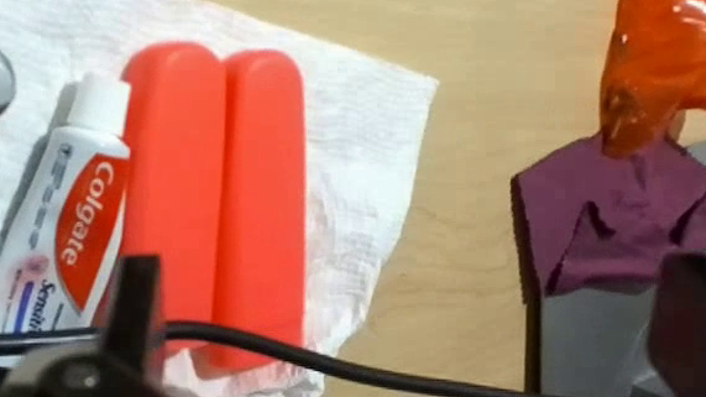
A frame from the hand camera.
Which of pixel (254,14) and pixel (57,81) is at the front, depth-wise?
pixel (57,81)
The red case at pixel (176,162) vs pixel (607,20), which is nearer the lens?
red case at pixel (176,162)
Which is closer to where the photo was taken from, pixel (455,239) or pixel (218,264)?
pixel (218,264)
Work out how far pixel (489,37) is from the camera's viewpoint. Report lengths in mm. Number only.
448
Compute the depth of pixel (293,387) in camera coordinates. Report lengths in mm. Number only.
353
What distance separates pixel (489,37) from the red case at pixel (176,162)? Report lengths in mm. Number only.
203
